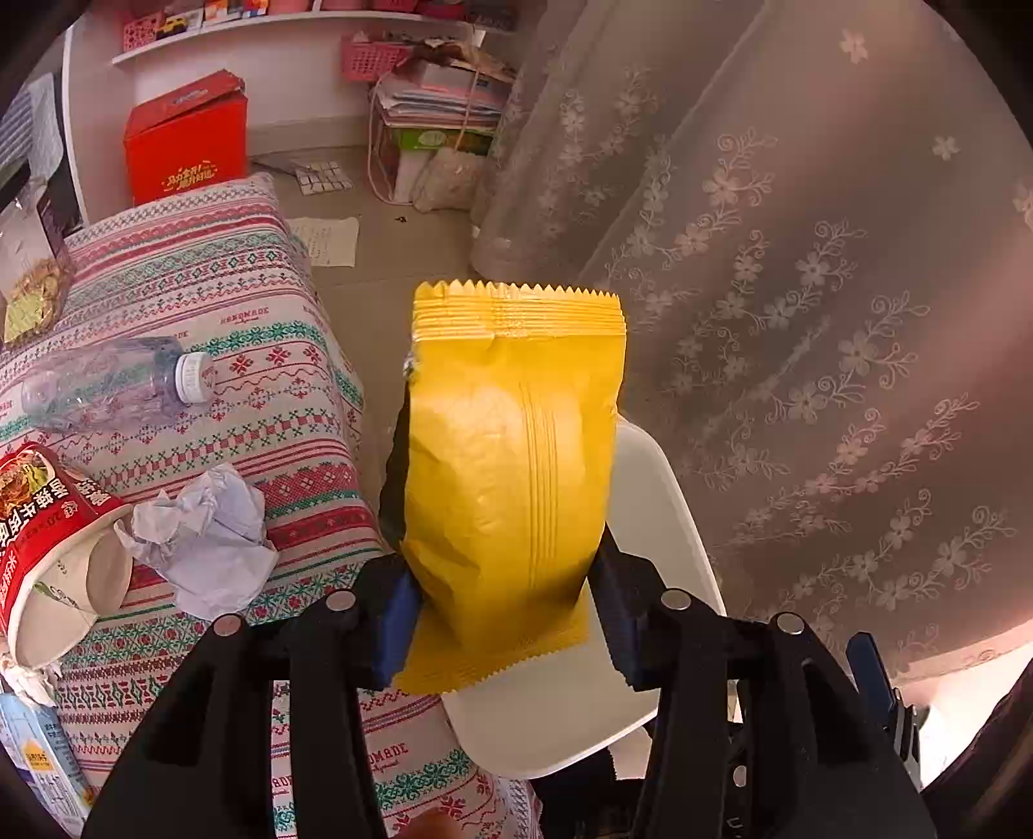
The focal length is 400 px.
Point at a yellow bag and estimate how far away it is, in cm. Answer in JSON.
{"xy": [514, 383], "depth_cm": 8.1}
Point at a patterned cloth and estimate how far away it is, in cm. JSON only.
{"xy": [210, 269], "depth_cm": 24.8}
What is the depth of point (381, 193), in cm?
78.4
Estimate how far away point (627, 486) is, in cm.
33.7
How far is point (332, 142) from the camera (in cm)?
84.4
